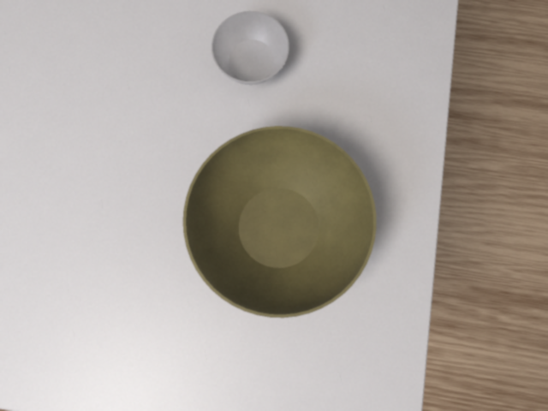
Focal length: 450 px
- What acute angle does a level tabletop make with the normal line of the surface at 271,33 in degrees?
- about 29°
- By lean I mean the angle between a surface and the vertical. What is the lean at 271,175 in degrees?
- about 49°
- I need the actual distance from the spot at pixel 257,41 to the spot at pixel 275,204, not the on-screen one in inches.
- about 9.1in
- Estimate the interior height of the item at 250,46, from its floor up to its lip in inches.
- about 1.5in
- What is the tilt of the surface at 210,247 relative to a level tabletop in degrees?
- about 54°
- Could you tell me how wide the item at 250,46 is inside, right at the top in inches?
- about 3.8in
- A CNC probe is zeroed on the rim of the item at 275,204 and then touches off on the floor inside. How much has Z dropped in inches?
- about 3.2in
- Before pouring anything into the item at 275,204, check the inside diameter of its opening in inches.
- about 8.2in
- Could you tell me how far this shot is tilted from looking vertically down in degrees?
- about 10°
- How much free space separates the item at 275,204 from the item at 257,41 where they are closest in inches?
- about 3.3in
